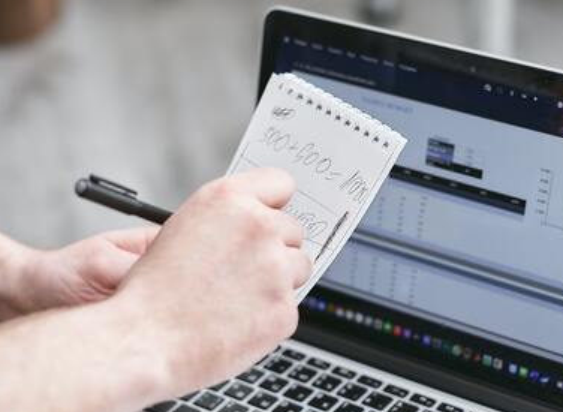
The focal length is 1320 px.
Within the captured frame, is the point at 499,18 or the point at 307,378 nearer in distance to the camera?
the point at 307,378

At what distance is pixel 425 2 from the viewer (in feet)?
8.61

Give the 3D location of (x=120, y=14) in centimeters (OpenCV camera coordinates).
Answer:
(-33, -39, 270)

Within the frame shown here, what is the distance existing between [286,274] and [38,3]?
6.33 ft

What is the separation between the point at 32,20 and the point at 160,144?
0.53 meters

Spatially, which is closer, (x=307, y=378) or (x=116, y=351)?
(x=116, y=351)

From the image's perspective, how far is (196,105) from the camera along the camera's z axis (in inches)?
91.9

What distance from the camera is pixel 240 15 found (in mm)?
2653

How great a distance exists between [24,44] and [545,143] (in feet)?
6.21

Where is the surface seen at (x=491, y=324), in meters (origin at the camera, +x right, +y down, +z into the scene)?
(0.14, 0.08, 0.88)

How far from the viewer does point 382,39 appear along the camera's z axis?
0.89 metres

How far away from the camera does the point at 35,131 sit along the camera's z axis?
7.52ft

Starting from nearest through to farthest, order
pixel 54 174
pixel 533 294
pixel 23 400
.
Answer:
1. pixel 23 400
2. pixel 533 294
3. pixel 54 174

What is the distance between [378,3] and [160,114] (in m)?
0.52

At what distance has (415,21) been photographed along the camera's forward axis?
2543mm

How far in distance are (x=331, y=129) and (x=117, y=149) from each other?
145 cm

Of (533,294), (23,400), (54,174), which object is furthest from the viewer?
(54,174)

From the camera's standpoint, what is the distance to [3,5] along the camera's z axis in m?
2.53

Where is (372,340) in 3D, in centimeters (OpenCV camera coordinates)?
(6, 10, 93)

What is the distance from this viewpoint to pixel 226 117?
7.49 ft

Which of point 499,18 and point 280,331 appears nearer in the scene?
point 280,331

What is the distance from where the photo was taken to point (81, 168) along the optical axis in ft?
7.13

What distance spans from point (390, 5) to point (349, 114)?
1.81m
